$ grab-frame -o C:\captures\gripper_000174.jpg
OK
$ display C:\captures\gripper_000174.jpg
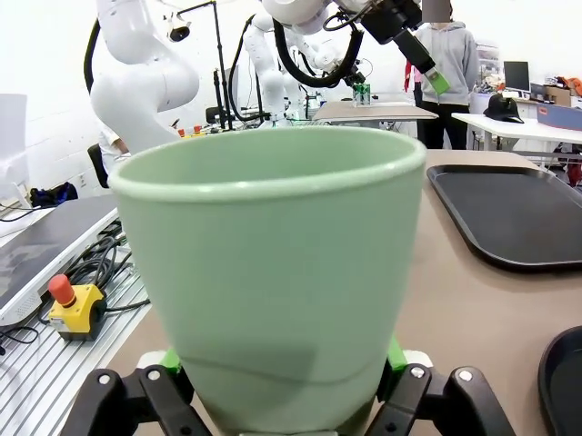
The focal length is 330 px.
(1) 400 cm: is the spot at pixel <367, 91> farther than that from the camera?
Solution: No.
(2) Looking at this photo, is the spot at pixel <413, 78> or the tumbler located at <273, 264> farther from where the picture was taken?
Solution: The spot at pixel <413, 78>.
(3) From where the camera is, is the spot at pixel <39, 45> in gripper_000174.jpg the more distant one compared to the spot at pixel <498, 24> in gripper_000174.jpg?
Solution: No.
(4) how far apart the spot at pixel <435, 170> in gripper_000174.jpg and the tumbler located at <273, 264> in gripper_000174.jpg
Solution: Approx. 55.8 cm.
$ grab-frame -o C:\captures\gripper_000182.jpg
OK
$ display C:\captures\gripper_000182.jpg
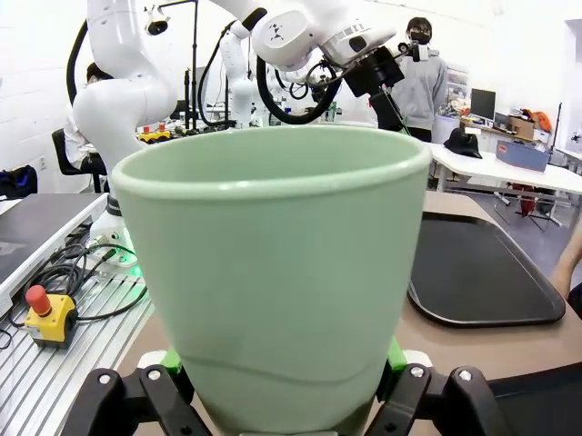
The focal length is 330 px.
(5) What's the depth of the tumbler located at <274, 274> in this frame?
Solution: Approx. 6.0 cm.
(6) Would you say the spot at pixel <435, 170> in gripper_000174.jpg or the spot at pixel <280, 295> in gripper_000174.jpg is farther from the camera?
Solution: The spot at pixel <435, 170> in gripper_000174.jpg.
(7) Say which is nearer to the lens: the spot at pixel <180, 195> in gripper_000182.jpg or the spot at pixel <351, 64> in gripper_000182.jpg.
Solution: The spot at pixel <180, 195> in gripper_000182.jpg.
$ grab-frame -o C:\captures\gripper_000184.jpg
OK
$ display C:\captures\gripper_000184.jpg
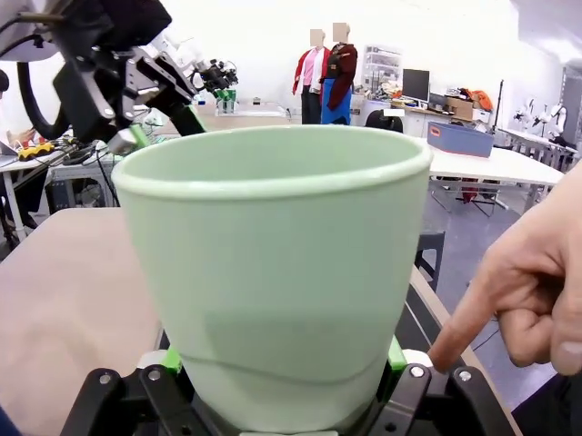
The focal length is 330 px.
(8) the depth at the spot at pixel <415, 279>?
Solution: Approx. 39.0 cm.
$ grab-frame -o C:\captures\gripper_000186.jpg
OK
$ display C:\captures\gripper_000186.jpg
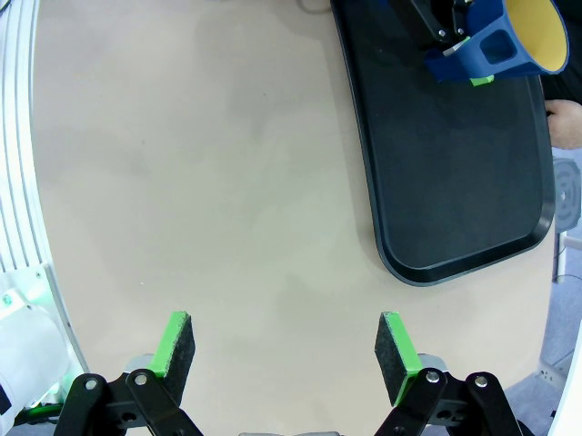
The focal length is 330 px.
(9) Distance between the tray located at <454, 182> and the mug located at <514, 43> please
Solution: Approx. 17.7 cm.
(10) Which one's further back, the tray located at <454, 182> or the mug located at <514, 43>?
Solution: The tray.
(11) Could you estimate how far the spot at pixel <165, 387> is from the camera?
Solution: Approx. 8.5 cm.
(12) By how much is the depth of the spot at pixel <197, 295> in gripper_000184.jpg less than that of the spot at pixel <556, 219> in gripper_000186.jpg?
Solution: 81.4 cm.
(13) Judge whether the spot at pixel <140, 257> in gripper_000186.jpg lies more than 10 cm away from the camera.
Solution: Yes.
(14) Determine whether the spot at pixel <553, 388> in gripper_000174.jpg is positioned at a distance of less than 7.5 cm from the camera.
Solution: No.
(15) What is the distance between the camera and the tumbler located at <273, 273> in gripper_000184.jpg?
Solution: Approx. 5.9 cm.
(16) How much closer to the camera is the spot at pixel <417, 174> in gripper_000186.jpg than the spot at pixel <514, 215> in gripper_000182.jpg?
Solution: 276.1 cm.
